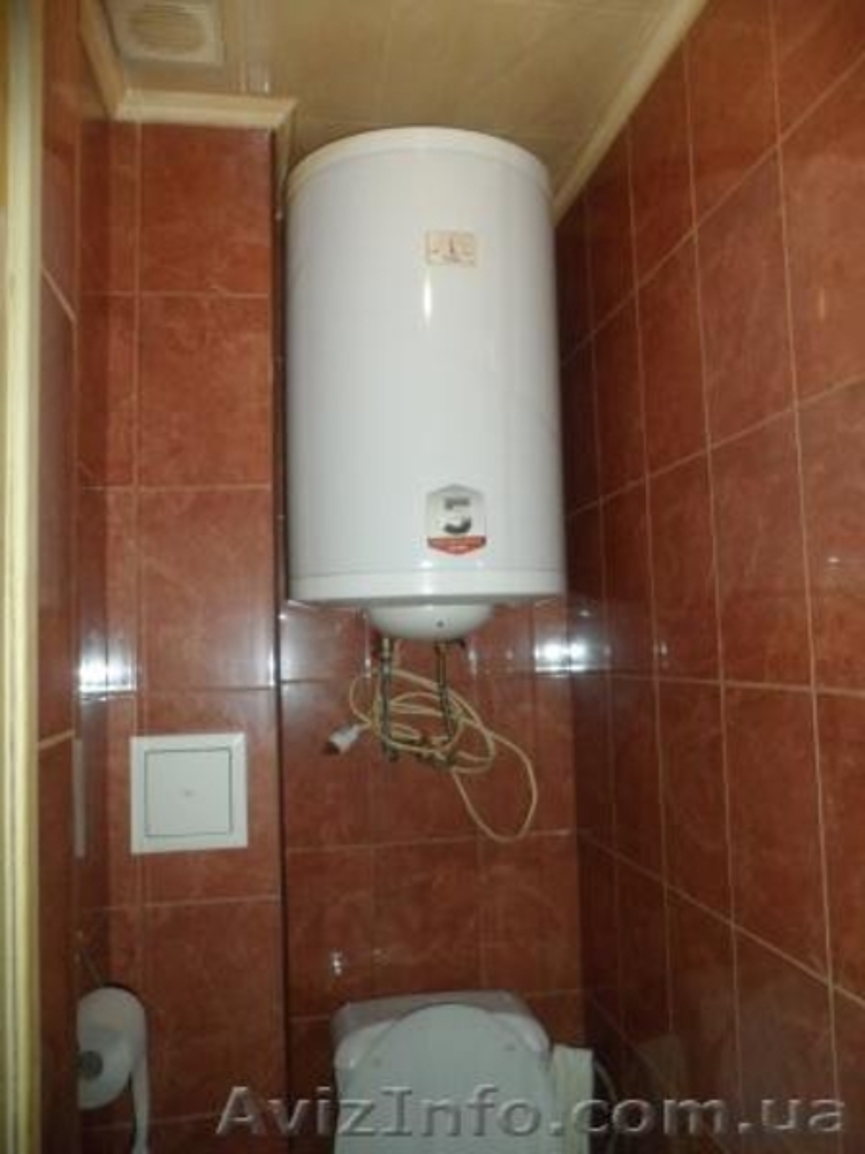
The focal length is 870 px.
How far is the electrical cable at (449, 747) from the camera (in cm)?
154.6
